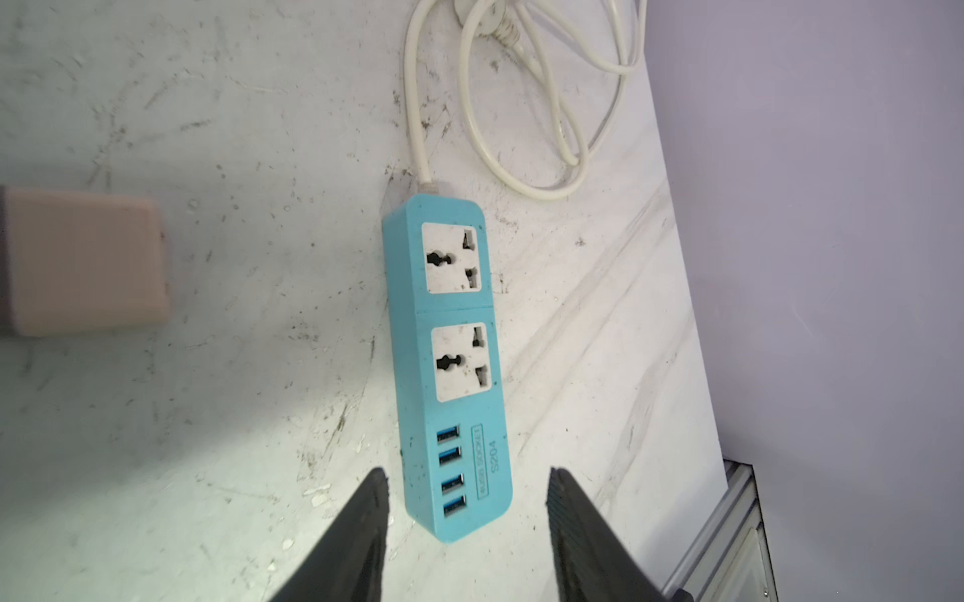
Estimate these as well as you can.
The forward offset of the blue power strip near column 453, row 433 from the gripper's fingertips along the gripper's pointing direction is 0.061 m.
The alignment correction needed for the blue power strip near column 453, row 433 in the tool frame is 0.009 m left and 0.045 m down.
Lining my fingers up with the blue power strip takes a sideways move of 0.009 m left.
